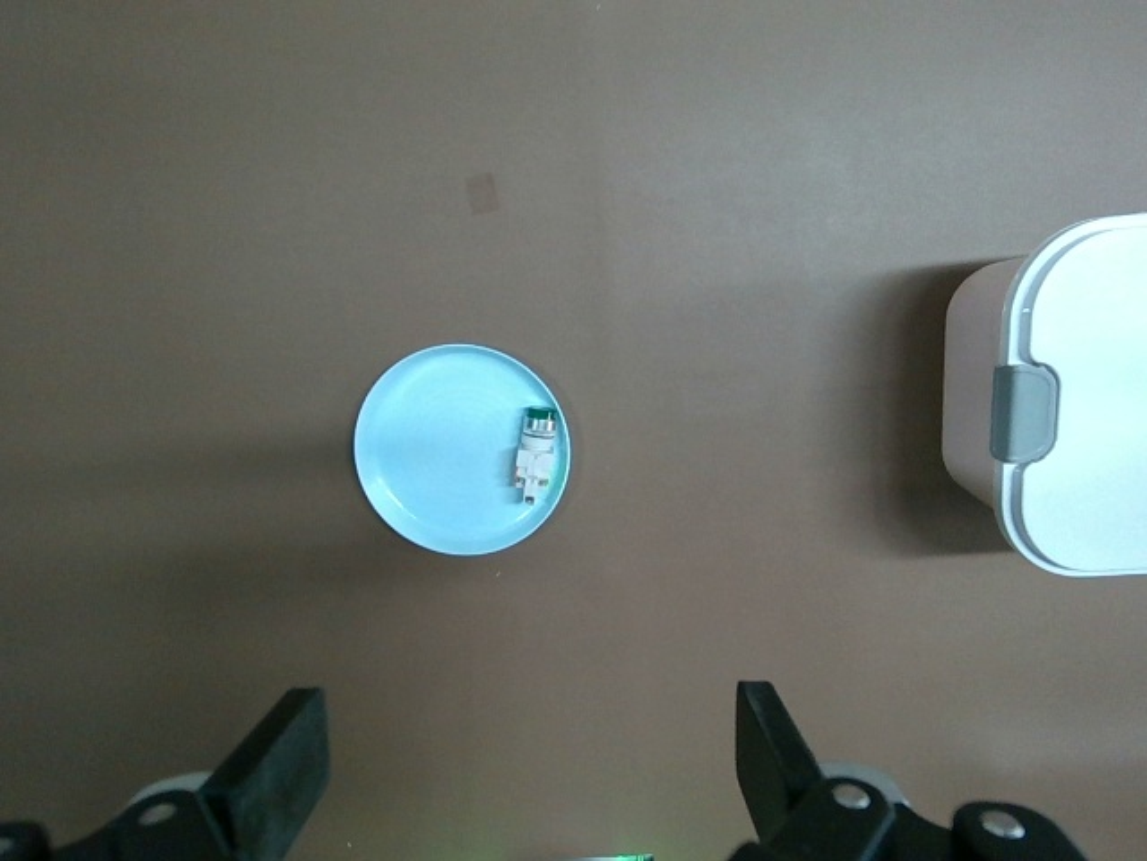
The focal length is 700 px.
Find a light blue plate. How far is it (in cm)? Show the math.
Position in the image: (431, 458)
Edge pixels: (353, 450), (570, 450)
Apparent size = 570 - 353 = 217 px
True size ≈ 18.7 cm
Depth = focal length × true size / apparent size = 700 × 18.7 / 217 = 60.3 cm
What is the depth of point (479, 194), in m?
0.568
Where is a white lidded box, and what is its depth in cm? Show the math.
Position in the image: (1083, 413)
Edge pixels: (1044, 244), (1044, 565)
Apparent size = 565 - 244 = 321 px
True size ≈ 21.3 cm
Depth = focal length × true size / apparent size = 700 × 21.3 / 321 = 46.4 cm
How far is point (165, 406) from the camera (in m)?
0.604
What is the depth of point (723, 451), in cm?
61.1
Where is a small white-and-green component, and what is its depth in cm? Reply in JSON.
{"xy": [536, 456], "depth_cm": 57.7}
